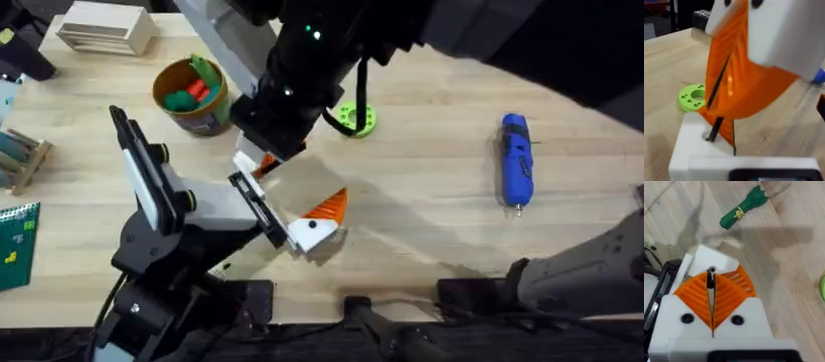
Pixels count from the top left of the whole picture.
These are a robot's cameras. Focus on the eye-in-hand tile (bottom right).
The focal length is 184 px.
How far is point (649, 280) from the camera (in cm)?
20.6
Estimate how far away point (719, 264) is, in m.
0.210
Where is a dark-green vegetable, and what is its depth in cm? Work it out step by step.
Position in the image: (743, 207)
Opposite edges: (721, 225), (764, 191)
Apparent size = √((764 - 721)² + (225 - 191)²) = 55 px
True size ≈ 9.9 cm
Depth = focal length · true size / apparent size = 184 · 9.9 / 55 = 33.1 cm
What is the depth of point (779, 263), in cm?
37.0
